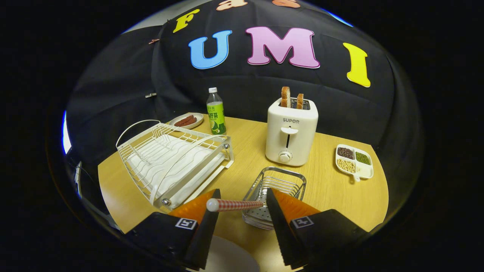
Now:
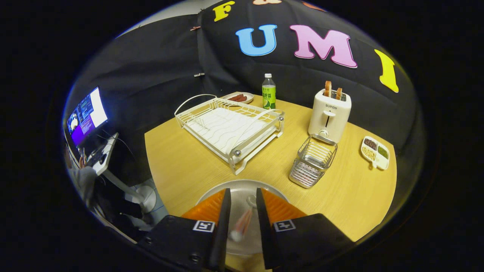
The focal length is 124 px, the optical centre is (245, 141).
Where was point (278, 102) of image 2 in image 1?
[231, 120]
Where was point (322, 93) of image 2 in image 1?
[278, 104]
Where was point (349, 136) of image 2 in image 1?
[318, 149]
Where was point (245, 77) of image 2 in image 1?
[196, 94]
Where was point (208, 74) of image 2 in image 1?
[160, 94]
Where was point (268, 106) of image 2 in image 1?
[216, 128]
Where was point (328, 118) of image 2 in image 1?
[288, 136]
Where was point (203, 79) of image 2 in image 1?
[155, 99]
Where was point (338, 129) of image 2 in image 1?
[304, 147]
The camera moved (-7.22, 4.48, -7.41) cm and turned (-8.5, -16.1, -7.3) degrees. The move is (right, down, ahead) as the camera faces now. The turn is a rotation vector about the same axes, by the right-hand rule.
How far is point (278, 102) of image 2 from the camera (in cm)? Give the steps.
Match in image 1: (231, 120)
Lens distortion: too large to triangulate
Depth by eye: about 65.6 cm
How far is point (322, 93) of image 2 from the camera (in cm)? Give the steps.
Match in image 1: (278, 104)
Lens distortion: too large to triangulate
Depth by eye: about 33.1 cm
